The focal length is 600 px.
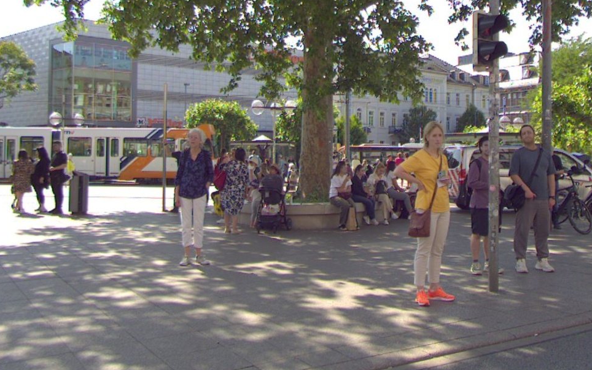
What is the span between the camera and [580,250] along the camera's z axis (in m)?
8.98

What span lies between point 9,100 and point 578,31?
63857mm

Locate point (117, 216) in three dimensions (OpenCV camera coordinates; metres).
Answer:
(-3.90, 0.65, 13.46)

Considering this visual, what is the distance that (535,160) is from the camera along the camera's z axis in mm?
7728

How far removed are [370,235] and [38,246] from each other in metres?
5.46

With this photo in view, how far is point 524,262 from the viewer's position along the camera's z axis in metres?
8.07

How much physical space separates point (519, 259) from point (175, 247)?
490 cm

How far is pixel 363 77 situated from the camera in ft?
38.9

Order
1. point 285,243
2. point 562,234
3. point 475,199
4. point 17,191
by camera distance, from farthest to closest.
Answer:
point 17,191, point 562,234, point 285,243, point 475,199

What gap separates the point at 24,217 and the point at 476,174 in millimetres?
9701

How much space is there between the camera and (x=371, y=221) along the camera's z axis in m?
13.2

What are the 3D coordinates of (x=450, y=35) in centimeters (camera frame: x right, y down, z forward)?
(444, -411, 1698)

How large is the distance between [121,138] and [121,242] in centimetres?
2884

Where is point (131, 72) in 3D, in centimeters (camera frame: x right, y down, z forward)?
(-1731, -1150, 6390)

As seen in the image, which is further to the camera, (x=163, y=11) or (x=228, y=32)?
(x=228, y=32)

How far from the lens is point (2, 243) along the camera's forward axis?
9.65 meters

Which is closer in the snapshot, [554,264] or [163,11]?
[554,264]

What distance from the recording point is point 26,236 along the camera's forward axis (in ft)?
33.5

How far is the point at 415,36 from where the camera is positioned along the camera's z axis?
1629 cm

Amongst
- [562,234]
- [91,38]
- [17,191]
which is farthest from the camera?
[91,38]

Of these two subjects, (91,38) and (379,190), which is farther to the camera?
(91,38)

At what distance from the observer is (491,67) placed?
649cm

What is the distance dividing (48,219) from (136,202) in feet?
13.6
